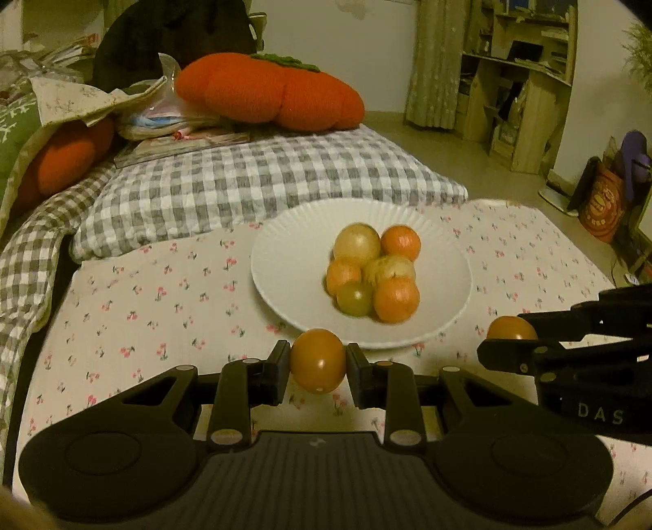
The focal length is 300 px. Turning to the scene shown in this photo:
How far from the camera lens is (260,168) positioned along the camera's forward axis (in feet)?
1.290

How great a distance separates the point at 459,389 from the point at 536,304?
12.13 inches

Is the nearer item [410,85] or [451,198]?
[451,198]

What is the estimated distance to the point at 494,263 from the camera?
0.350m

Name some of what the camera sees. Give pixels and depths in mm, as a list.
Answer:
- cherry-print cloth (155, 310): 288 mm
- orange pumpkin cushion (269, 92): 405 mm
- round orange tomato (318, 361): 140 mm
- grey checked quilt (245, 184): 382 mm

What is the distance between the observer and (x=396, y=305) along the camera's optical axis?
22.9 cm

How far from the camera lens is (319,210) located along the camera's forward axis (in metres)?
0.349

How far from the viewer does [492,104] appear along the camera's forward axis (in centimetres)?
177.9

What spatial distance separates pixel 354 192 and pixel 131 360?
0.347 m

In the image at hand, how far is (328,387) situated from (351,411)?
9.4cm

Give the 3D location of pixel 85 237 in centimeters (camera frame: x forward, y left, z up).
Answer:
(32.5, 31.7, 5.6)

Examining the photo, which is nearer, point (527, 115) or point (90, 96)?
point (90, 96)

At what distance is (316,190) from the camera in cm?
39.9

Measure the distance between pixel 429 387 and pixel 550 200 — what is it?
1.771 m

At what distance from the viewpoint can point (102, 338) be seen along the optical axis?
0.259 m

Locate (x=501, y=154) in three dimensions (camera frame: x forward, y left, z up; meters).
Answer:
(1.611, -1.222, 0.819)

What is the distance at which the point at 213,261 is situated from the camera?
0.341 metres

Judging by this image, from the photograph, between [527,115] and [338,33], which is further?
[338,33]
